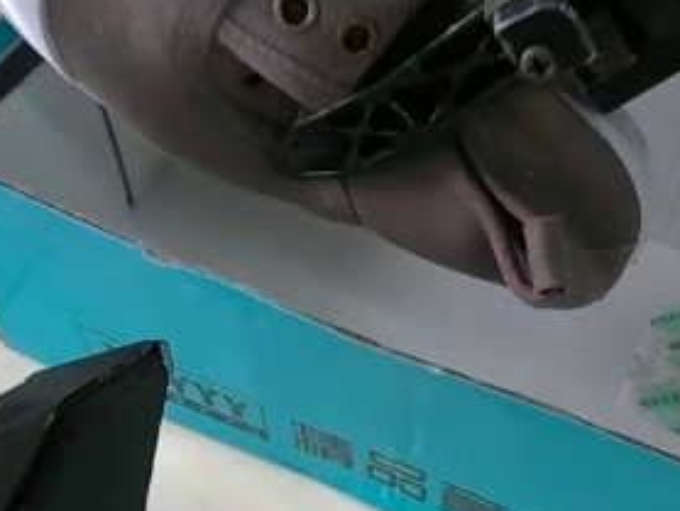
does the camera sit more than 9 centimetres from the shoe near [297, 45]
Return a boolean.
True
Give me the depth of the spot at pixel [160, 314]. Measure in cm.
22.8 centimetres.
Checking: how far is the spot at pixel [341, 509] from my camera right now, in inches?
10.1 inches.
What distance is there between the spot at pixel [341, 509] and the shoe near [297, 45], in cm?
13.4 centimetres.
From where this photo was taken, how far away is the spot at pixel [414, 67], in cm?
17.5 centimetres.
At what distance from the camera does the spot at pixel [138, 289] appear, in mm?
223 millimetres.
